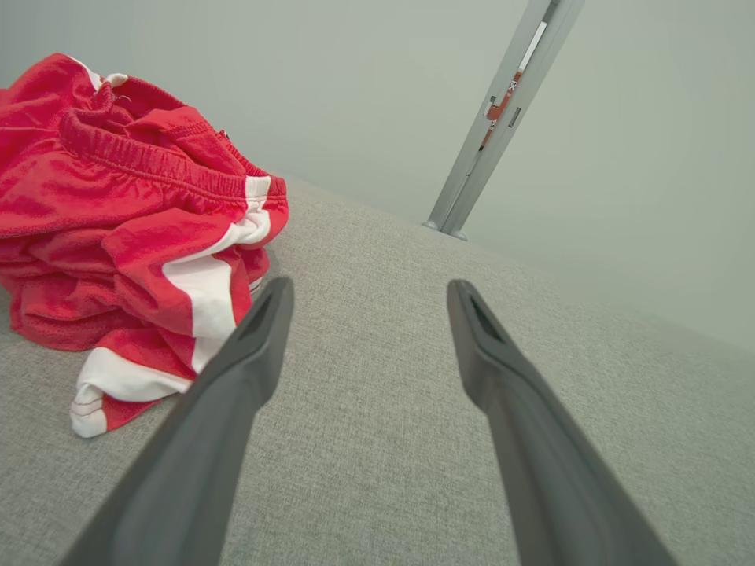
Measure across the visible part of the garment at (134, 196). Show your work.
Physical size ≈ 15.6 cm
Opposite edges: (10, 305), (213, 128)
Apparent size = √((213 − 10)² + (305 − 128)²) = 269 px
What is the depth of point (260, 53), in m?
0.672
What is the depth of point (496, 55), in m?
0.634
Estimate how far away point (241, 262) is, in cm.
23.5
